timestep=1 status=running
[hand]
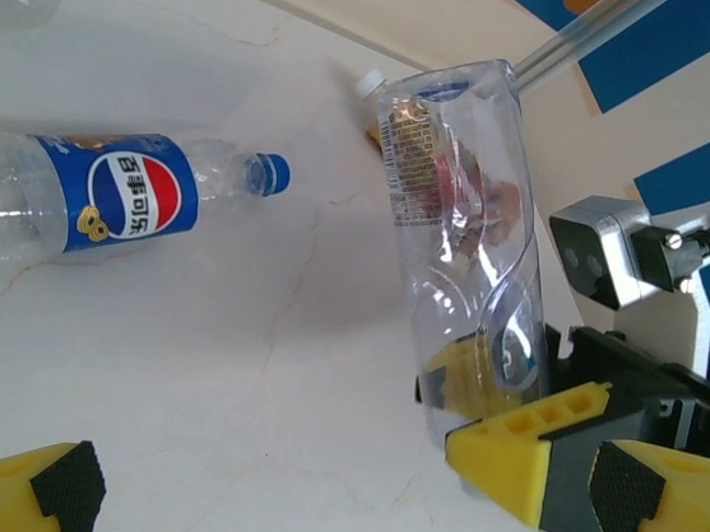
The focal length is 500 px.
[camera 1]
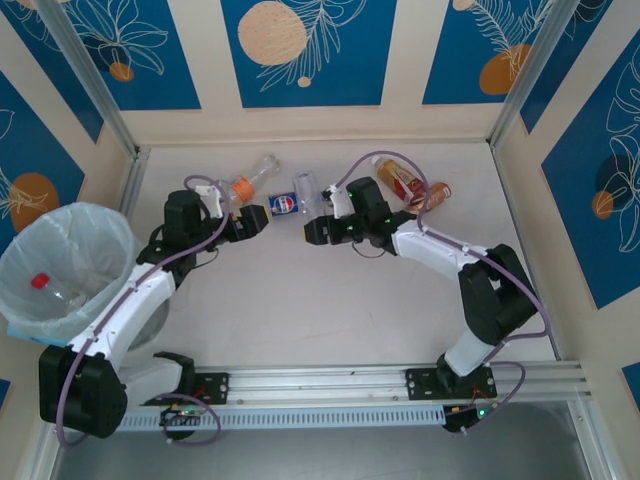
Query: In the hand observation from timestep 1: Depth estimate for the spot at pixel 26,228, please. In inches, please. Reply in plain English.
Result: About 9.1 in from the camera.
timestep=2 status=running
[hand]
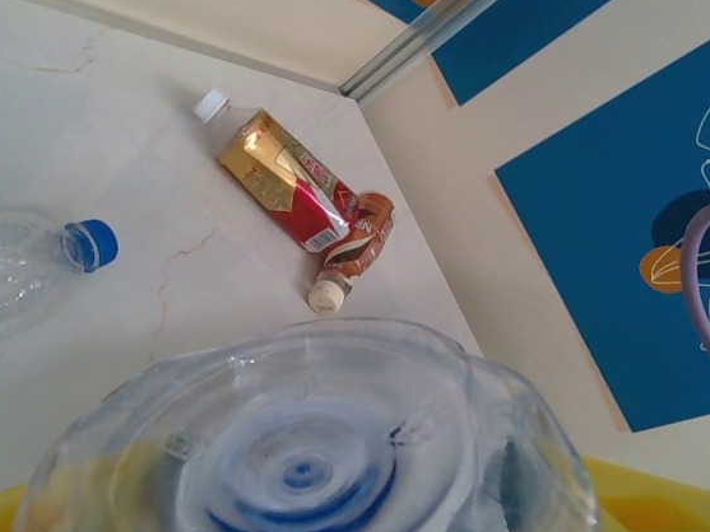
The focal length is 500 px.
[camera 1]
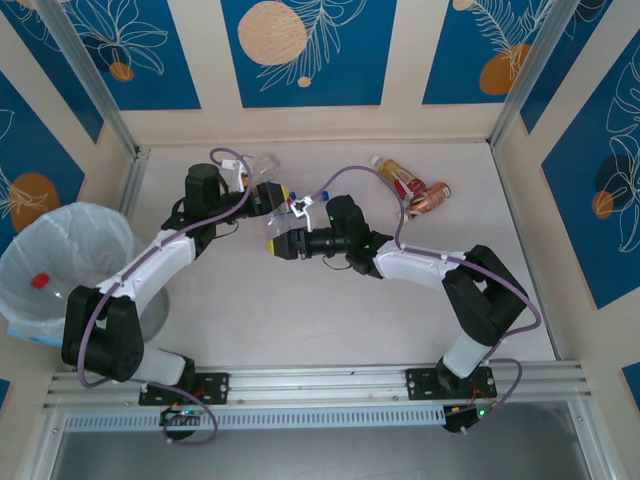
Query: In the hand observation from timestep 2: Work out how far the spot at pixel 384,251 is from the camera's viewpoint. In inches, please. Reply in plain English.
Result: Depth: 25.6 in.
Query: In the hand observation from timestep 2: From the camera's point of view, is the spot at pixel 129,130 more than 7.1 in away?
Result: Yep.
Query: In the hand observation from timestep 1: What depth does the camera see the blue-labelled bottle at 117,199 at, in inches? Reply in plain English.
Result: Looks like 10.1 in.
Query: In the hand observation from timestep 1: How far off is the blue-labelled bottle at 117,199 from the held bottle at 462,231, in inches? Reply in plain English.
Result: Straight line: 7.0 in.
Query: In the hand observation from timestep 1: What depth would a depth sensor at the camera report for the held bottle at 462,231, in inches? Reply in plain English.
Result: Approximately 7.6 in.
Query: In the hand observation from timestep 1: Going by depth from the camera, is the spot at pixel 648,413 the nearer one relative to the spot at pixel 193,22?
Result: Yep.
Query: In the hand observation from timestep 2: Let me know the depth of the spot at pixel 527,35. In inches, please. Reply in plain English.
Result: It's roughly 28.0 in from the lens.
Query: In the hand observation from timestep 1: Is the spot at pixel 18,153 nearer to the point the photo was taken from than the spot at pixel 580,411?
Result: Nope.
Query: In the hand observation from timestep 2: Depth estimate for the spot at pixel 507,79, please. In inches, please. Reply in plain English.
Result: That's 28.8 in.
